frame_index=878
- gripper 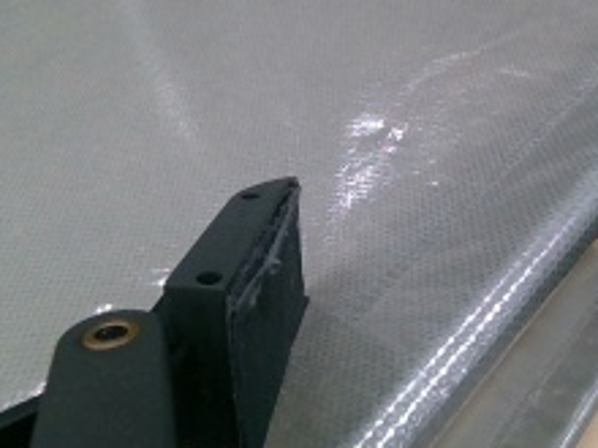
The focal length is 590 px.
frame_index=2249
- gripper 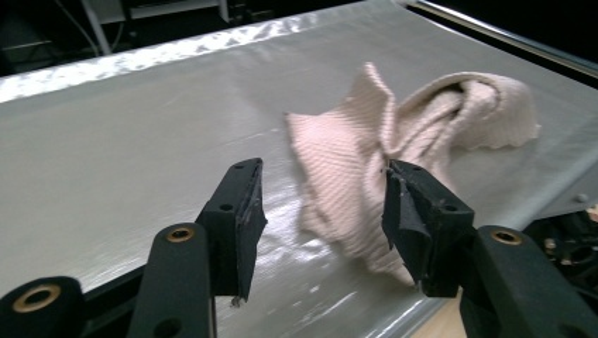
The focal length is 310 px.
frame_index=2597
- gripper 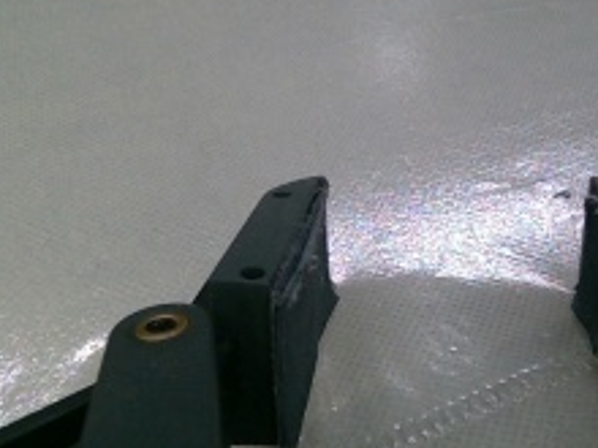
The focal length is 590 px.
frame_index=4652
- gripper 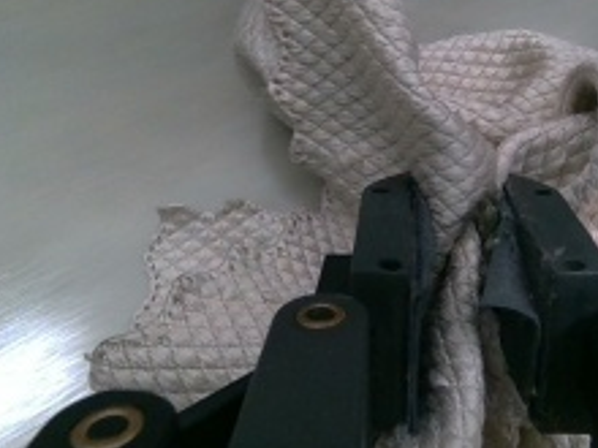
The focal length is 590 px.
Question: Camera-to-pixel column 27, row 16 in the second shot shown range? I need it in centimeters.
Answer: 180.6 centimeters from the camera.

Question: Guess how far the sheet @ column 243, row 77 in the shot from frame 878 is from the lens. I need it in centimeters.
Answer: It's 23.6 centimeters away.

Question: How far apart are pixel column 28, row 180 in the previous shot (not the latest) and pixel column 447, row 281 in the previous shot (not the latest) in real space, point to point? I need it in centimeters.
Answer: That's roughly 13.2 centimeters.

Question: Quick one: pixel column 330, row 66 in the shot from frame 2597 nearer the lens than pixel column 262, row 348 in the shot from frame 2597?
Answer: Nope.

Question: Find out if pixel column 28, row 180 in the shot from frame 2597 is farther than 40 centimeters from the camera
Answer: Nope.

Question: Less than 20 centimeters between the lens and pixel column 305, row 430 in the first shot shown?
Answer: Yep.

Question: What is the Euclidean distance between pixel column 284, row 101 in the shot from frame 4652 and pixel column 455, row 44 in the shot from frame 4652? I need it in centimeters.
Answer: That's roughly 4.6 centimeters.

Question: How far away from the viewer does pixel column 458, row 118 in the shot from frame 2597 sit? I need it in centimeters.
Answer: That's 19.7 centimeters.

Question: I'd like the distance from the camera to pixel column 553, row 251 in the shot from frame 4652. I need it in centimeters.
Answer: The depth is 7.9 centimeters.

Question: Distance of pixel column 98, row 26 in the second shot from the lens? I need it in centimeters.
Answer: Estimated at 172.8 centimeters.

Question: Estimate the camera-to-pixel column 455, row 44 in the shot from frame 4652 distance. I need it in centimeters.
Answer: The depth is 14.1 centimeters.

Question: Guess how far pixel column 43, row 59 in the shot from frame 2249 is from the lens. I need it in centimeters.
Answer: The depth is 183.7 centimeters.

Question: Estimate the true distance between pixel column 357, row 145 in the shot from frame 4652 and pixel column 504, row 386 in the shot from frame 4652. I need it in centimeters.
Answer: That's roughly 6.0 centimeters.

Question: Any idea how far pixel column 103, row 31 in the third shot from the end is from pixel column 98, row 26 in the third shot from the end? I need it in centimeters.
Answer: The distance is about 7.3 centimeters.

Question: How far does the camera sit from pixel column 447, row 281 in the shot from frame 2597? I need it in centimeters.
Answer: About 15.1 centimeters from the camera.

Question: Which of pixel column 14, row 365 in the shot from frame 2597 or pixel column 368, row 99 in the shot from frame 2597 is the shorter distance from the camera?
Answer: Pretty sure it's pixel column 14, row 365 in the shot from frame 2597.

